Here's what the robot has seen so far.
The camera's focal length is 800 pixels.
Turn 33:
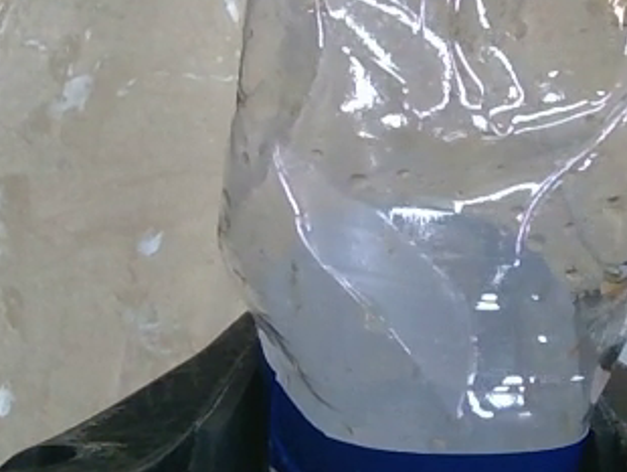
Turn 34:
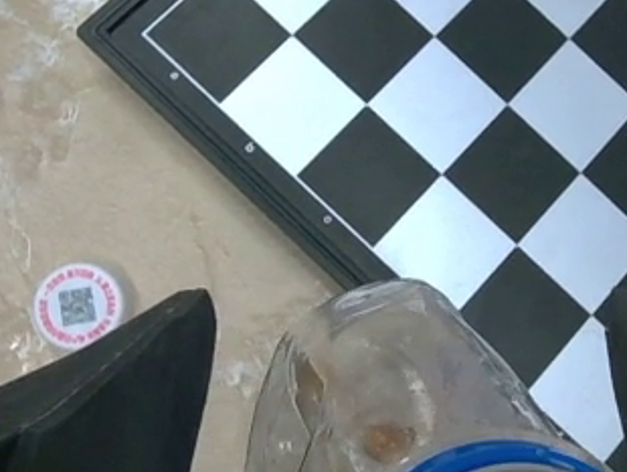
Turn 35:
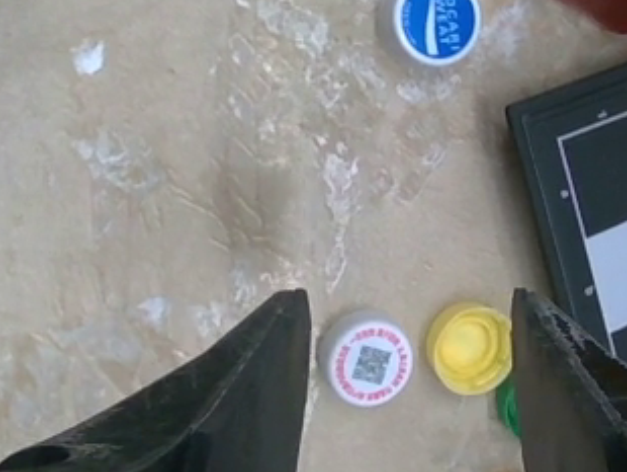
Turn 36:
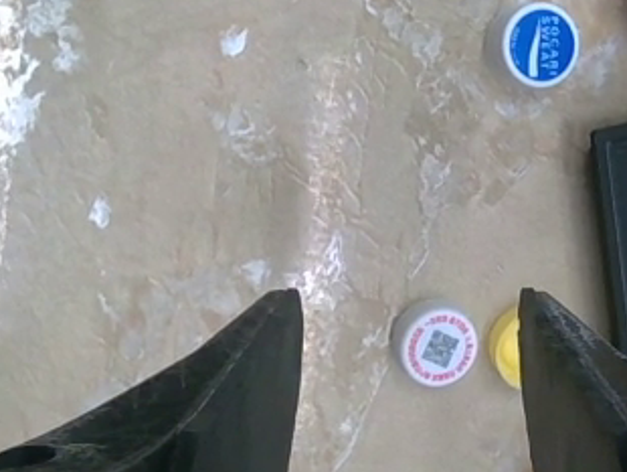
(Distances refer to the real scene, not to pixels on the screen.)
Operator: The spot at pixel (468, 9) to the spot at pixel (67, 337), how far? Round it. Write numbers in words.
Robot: Seven inches.
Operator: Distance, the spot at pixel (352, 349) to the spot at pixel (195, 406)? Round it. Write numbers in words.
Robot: Eight inches.
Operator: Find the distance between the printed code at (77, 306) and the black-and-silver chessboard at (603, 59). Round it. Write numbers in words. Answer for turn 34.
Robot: Eight inches.
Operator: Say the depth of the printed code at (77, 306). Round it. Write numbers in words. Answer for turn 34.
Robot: Eleven inches.
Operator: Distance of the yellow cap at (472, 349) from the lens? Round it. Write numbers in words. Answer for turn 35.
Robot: Eleven inches.
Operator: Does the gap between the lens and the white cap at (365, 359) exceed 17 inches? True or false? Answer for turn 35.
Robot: False.
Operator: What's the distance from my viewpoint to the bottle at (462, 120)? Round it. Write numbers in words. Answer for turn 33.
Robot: Three inches.
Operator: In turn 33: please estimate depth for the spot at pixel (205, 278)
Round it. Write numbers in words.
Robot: Twelve inches.
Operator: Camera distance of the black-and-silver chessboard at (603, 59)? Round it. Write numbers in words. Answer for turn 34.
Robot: Eleven inches.
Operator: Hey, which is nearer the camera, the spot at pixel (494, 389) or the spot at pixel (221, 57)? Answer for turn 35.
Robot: The spot at pixel (221, 57).
